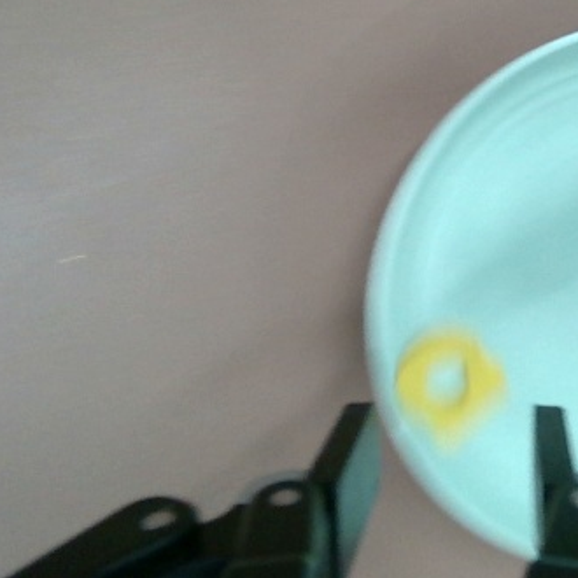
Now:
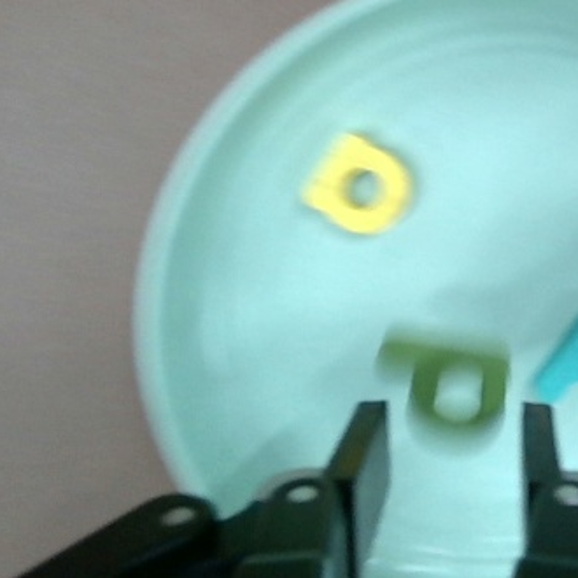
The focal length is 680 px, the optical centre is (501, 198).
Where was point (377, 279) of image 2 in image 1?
[527, 278]
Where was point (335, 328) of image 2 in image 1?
[498, 322]
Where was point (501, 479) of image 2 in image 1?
out of view
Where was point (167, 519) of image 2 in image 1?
on the gripper
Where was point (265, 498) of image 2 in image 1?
on the gripper
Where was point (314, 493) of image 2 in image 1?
on the gripper
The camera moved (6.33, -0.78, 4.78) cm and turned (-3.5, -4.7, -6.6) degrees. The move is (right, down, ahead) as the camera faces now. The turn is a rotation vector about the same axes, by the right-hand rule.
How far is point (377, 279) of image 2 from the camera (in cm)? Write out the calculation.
Same point in image 1: (527, 278)
Lens distortion: small
With the camera's turn undone = (527, 278) rotated by (3.5, 4.7, 6.6) degrees = (576, 242)
Shift in x = 576 − 377 = 199 px
Pixels from centre = 576 − 501 = 75 px
Depth = (focal length × move right − pixels from centre × move ahead) ÷ shift = (680 × 6.33 − 75 × 4.78) ÷ 199 = (4304.4 − 358.5) ÷ 199 = 3945.9 ÷ 199 = 19.8 cm
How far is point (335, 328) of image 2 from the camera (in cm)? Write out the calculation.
Same point in image 1: (498, 322)
Lens distortion: small
With the camera's turn undone = (498, 322) rotated by (3.5, 4.7, 6.6) degrees = (542, 282)
Shift in x = 542 − 335 = 207 px
Pixels from centre = 542 − 501 = 41 px
Depth = (focal length × move right − pixels from centre × move ahead) ÷ shift = (680 × 6.33 − 41 × 4.78) ÷ 207 = (4304.4 − 195.98) ÷ 207 = 4108.42 ÷ 207 = 19.8 cm
